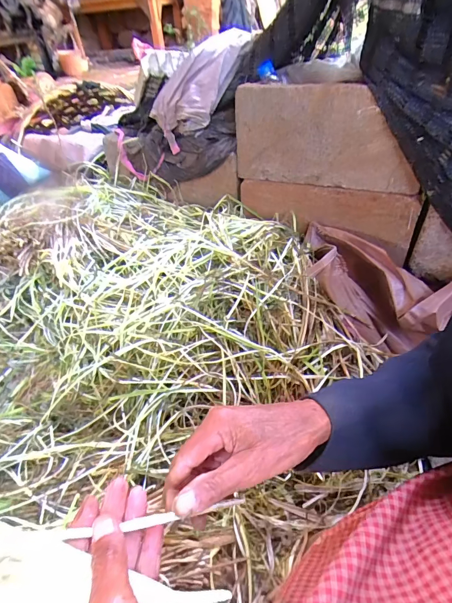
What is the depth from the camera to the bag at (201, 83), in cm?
80.6
